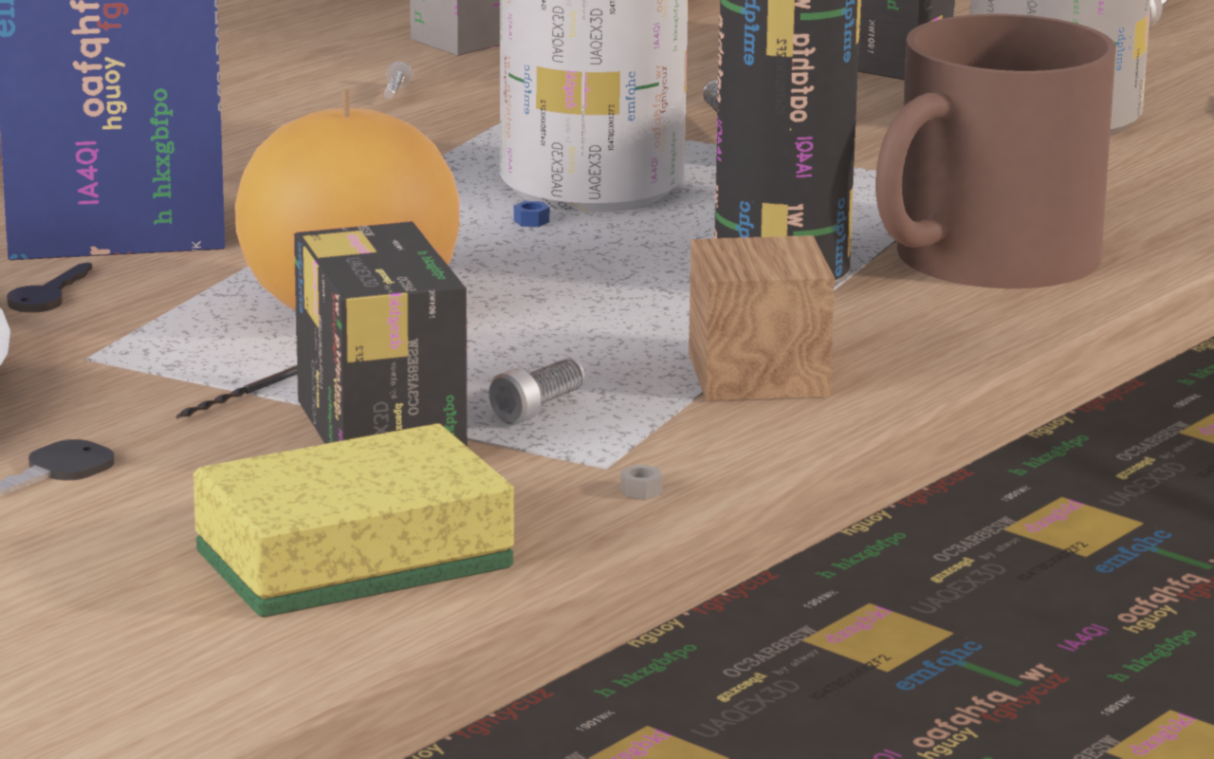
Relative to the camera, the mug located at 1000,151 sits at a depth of 1.33 meters.
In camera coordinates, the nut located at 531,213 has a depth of 1.41 meters.
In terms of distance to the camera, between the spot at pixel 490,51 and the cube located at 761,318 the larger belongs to the spot at pixel 490,51.
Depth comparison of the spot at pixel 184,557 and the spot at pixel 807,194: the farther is the spot at pixel 807,194.
